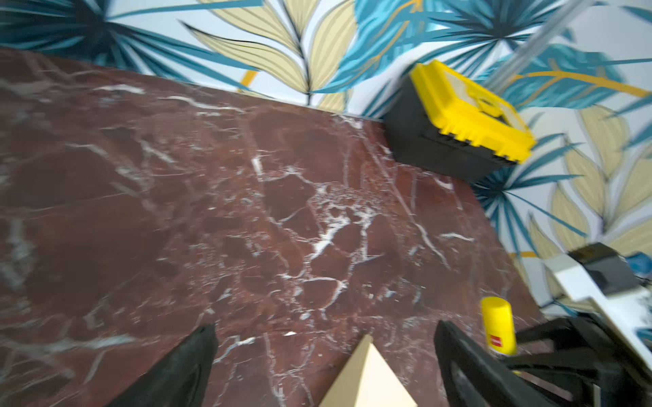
The lateral move that lines the hand up with the glue stick @ (497, 322) is 7.0 in to the right.
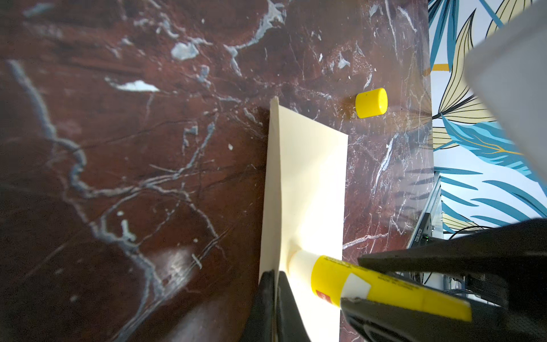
The lateral move that lines the hand up with the glue stick @ (369, 284) is 2.0 in to the right.
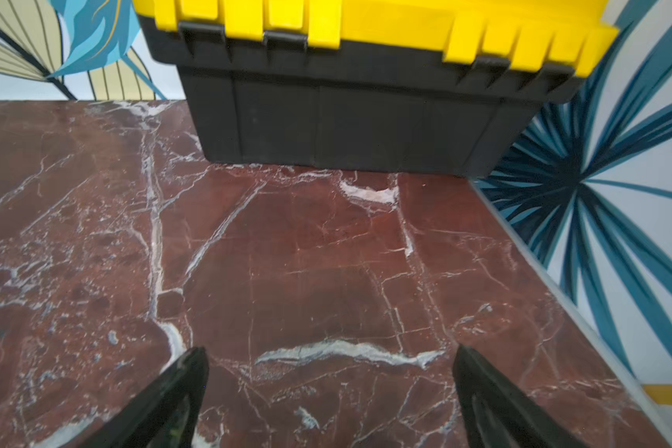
The lateral move that lines the hand up with the yellow-lidded black toolbox @ (364, 113) is 1.2 in to the right.
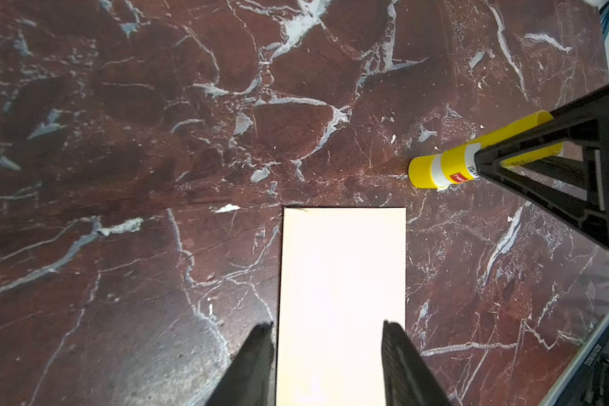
The lateral move that lines the hand up with the envelope @ (344, 258) is 0.5 in to the right.
